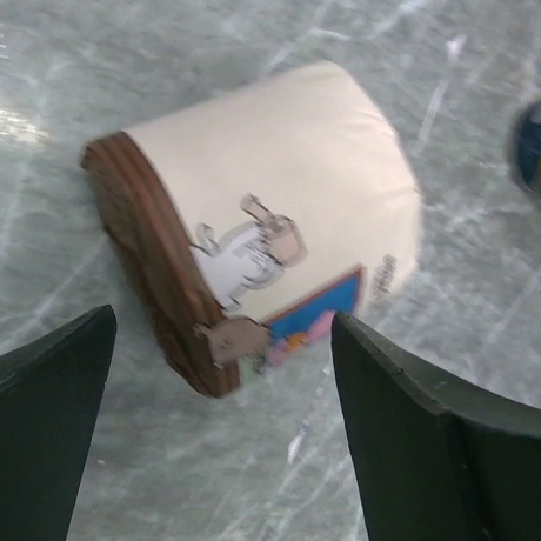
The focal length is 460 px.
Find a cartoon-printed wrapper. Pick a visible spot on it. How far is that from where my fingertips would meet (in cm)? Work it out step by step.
Where the fingertips would meet: at (221, 320), depth ≈ 14.9 cm
Cartoon-printed wrapper: at (260, 208), depth ≈ 15.7 cm
Forward = object depth − fingertip depth = 15.7 − 14.9 = 0.8 cm
Right of the fingertips ≈ 1.3 cm
Down from the fingertips ≈ -3.7 cm
Straight-line distance = √(forward² + right² + down²) = √(0.8² + 1.3² + (-3.7)²) = 4.0 cm
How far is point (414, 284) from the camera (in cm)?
33.7
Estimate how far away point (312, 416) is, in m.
0.311
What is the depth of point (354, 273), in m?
0.175
